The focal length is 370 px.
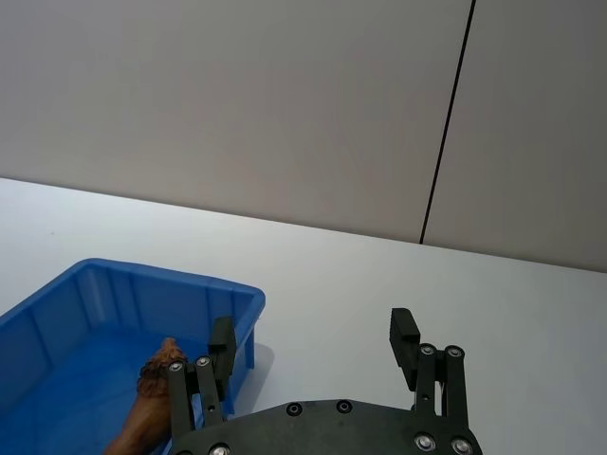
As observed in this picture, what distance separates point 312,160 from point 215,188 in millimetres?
164

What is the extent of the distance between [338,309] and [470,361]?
138 millimetres

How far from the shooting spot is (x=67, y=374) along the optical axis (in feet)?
1.011

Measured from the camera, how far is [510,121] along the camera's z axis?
1.477 ft

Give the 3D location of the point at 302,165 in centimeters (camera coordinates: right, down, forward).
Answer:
(0.0, -9.0, 53.8)

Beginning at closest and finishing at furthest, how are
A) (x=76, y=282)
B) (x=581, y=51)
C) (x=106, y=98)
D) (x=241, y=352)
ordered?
1. (x=241, y=352)
2. (x=76, y=282)
3. (x=581, y=51)
4. (x=106, y=98)

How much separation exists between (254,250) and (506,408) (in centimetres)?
32.8

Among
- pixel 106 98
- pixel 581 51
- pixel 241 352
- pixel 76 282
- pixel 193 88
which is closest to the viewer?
pixel 241 352

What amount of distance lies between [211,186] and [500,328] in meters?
0.437

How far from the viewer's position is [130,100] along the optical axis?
0.550 m

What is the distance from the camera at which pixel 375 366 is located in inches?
13.44

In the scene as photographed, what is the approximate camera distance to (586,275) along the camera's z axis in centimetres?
48.9

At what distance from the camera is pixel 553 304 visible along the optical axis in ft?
1.418

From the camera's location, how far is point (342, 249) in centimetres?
51.6

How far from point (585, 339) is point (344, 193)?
12.86 inches

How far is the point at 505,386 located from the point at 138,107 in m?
0.575

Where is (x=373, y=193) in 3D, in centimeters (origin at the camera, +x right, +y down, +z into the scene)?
(10.1, -4.9, 53.2)

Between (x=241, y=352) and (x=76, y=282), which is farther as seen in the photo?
(x=76, y=282)

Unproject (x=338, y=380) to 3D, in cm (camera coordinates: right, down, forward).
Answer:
(3.1, 13.3, 32.5)

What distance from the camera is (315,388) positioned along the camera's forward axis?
31.7 centimetres

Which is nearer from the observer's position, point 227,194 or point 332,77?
point 332,77

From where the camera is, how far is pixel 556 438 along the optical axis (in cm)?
28.6

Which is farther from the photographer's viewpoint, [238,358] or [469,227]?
[469,227]
